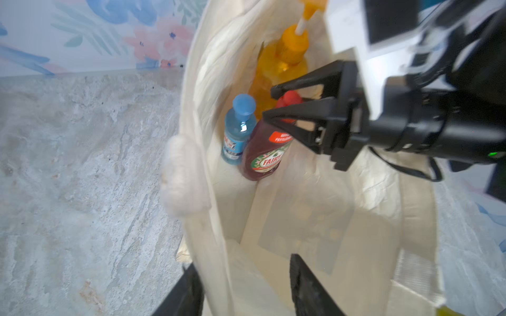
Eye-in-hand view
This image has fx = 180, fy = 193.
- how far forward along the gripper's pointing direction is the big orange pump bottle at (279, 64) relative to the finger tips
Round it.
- Approximately 20 cm
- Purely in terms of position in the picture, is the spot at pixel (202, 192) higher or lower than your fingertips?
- Higher
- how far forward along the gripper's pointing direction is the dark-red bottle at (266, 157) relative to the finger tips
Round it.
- Approximately 18 cm
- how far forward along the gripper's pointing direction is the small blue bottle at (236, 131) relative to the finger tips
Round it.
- Approximately 19 cm
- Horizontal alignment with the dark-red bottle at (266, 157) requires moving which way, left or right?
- Right
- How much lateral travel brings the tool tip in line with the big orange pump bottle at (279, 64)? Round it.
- Right 4 cm
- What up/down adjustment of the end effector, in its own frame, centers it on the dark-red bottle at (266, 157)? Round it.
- Down 3 cm
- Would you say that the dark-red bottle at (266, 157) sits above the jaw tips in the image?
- Yes
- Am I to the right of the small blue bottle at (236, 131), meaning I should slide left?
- Yes
